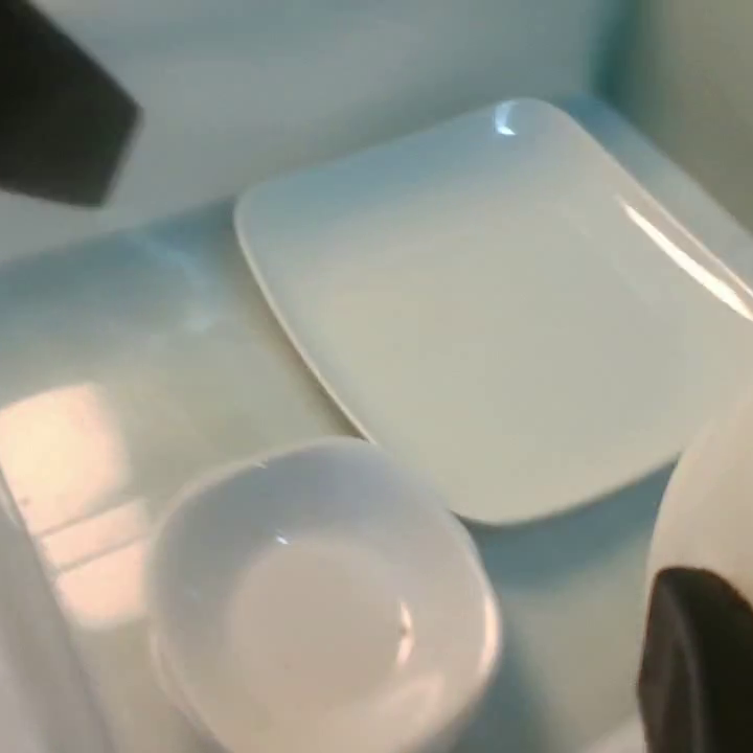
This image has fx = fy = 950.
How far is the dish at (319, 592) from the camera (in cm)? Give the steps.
Real size ≈ 12.9 cm
Edges: (146, 595), (493, 595)
Apparent size = 493 − 146 = 347 px
Distance = focal length × real size ÷ apparent size = 950 × 12.9 ÷ 347 = 35.3 cm
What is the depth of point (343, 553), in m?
0.392
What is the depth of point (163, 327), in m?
0.472
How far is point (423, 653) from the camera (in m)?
0.367
